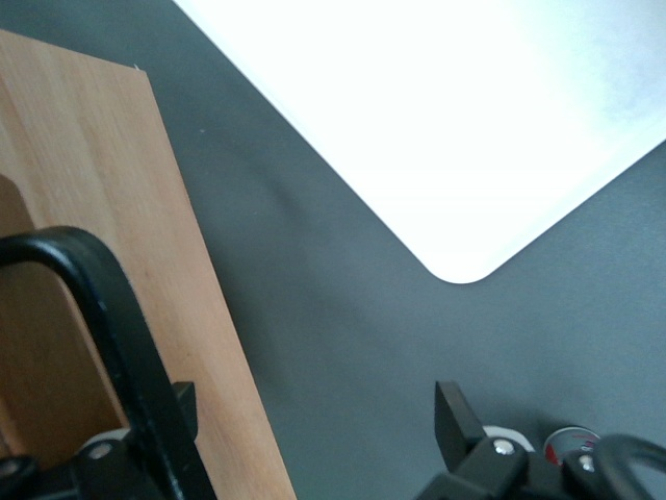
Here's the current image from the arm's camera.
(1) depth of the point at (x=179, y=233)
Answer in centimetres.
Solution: That's 20.9 cm.
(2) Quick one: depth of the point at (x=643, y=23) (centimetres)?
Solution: Looks like 27.6 cm.
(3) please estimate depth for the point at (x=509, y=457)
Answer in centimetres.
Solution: About 9.1 cm from the camera.
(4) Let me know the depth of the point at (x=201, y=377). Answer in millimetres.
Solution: Estimated at 193 mm.
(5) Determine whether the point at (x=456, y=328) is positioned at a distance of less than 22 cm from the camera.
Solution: No.
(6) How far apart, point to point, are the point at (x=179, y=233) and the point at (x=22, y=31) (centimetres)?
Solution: Best guess: 33.6 cm.
